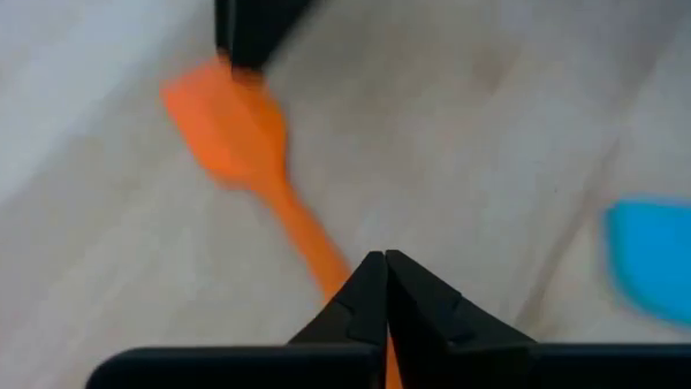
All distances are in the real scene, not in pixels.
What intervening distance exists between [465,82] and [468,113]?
15mm

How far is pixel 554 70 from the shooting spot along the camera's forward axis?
14.9 centimetres

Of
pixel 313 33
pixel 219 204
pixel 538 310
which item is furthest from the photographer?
pixel 313 33

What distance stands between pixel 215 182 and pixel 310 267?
51 mm

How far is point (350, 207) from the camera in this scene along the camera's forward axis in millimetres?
136

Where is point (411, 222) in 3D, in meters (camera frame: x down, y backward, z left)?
(0.010, -0.132, -0.023)

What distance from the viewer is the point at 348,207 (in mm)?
136

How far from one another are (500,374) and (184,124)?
0.491 ft

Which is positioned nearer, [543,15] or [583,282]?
[583,282]

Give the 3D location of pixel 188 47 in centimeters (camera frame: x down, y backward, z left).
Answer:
(-6.7, -16.9, 7.1)

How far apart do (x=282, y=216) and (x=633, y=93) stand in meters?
0.14

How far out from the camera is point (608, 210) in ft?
0.42

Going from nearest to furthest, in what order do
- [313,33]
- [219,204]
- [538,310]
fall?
[538,310], [219,204], [313,33]

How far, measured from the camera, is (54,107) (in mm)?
164

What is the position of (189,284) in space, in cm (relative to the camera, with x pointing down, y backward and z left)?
(3.2, -13.1, 5.5)

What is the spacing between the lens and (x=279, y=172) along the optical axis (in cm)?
14.3

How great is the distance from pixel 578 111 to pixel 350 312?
0.13 meters

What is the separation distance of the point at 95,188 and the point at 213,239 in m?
0.06

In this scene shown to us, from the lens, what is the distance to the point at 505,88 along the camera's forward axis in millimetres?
148

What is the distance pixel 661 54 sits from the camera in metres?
0.15

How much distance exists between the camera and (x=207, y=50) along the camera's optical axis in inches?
6.59

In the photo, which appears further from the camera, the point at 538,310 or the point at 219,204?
the point at 219,204

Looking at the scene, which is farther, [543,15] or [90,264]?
[543,15]
